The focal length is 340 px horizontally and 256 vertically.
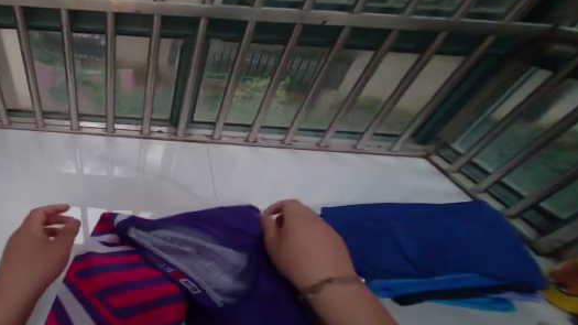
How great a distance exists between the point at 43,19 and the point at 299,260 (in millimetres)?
853

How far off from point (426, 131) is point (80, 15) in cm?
104.2

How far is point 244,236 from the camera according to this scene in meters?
0.467

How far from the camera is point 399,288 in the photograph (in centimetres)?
65.2

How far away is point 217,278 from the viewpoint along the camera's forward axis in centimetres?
42.5

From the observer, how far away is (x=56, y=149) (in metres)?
0.859

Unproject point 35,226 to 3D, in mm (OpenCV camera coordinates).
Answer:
(-286, 103, 328)

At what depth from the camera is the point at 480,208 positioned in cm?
70.0

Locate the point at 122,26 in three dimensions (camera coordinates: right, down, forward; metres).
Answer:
(-0.357, -0.413, 0.704)

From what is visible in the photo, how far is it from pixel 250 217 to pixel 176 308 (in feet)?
0.597

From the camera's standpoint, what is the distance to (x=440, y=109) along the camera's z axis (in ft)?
3.943

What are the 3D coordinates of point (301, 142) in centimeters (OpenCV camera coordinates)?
(2.6, -7.5, 108.0)

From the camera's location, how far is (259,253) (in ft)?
1.486

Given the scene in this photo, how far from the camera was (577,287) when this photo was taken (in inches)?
30.34

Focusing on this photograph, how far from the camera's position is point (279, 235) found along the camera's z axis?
44.4 cm
